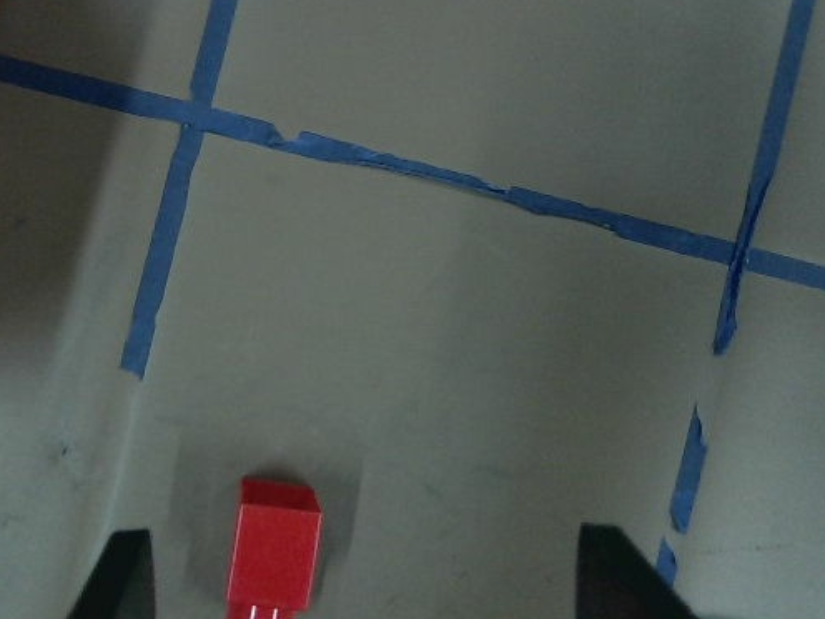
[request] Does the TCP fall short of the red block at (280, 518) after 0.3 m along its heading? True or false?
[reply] false
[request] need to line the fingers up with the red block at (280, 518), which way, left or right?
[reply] left
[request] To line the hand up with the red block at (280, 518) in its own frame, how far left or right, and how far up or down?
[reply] 0.022 m left and 0.045 m down
